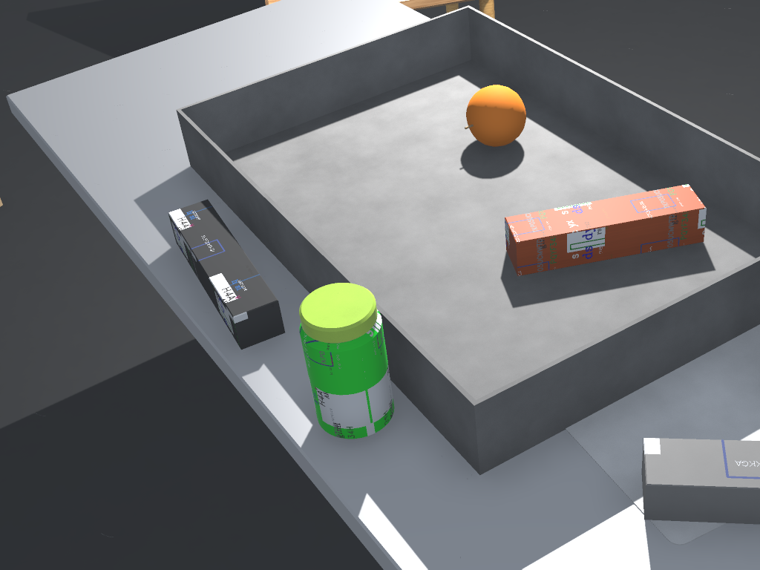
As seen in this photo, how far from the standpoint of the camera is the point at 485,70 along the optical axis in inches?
54.20

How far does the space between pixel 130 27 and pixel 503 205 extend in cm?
234.7

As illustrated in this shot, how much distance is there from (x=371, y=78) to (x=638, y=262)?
46.6 centimetres

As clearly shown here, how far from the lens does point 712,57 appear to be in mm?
2649

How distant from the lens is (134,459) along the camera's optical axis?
1775mm

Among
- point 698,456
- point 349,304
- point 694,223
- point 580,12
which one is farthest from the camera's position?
point 580,12

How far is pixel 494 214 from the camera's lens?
1.120 metres

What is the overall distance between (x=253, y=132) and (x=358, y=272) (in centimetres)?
31.0

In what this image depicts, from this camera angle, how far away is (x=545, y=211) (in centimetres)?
104.3

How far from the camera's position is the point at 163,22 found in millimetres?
3206

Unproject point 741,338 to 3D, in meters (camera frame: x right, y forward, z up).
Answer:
(0.310, 0.932, -0.046)

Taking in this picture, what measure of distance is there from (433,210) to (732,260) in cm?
30.5

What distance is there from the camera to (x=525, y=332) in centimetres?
96.7

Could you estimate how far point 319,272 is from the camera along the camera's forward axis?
100.0 cm

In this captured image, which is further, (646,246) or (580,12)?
(580,12)

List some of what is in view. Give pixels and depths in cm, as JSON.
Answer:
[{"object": "box", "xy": [227, 274], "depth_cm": 102.5}]

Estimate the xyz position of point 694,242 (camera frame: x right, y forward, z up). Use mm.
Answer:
(301, 1040, 41)

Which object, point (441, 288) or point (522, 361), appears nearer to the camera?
point (522, 361)
